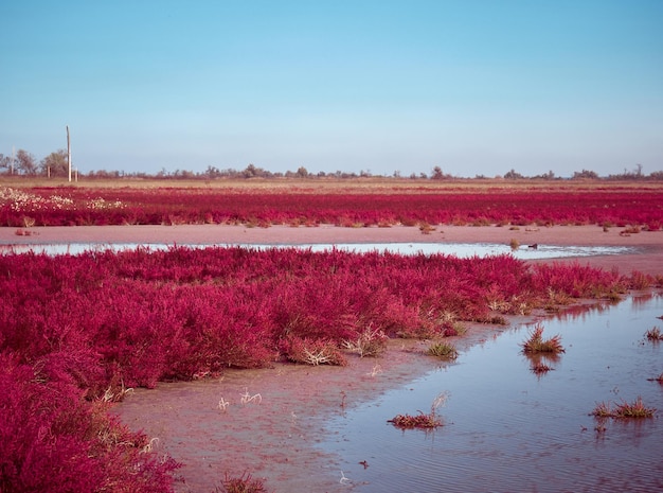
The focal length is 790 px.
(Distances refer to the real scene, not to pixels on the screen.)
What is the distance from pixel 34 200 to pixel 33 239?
13.7 m

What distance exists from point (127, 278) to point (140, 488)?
10.5m

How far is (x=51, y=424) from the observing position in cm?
469

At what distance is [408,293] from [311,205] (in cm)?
3855

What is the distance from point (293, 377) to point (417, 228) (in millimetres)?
27108

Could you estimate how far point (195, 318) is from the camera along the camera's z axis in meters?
8.98

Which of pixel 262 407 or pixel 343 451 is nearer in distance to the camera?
pixel 343 451

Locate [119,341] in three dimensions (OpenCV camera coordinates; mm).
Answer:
(-2183, 980, 8086)

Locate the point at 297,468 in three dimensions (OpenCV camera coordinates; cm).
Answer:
(-25, 159, 565)

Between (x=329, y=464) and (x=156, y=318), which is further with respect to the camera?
(x=156, y=318)

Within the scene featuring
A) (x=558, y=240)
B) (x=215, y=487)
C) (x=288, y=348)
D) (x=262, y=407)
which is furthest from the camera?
(x=558, y=240)

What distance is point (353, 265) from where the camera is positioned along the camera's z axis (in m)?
15.4

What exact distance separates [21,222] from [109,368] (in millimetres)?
27050

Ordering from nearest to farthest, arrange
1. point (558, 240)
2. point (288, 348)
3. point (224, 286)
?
point (288, 348)
point (224, 286)
point (558, 240)

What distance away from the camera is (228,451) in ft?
19.7

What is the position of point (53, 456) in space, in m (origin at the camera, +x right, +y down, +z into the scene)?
(-1.40, 1.06, 3.97)

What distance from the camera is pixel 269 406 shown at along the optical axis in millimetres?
7371

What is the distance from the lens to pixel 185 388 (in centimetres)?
809

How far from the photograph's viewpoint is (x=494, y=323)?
502 inches

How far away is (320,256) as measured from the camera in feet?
54.1

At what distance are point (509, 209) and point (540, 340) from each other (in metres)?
37.8

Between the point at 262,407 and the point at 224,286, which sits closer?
the point at 262,407

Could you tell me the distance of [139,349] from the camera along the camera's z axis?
26.5ft
